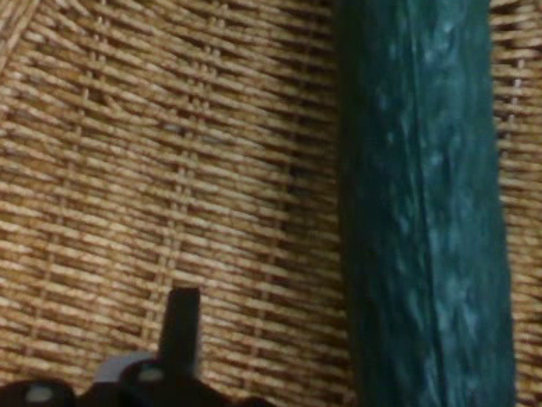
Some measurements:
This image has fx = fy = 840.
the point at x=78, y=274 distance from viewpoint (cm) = 23.7
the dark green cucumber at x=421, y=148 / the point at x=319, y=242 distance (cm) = 4.9
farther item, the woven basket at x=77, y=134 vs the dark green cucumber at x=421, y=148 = woven basket
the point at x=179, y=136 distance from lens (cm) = 23.9
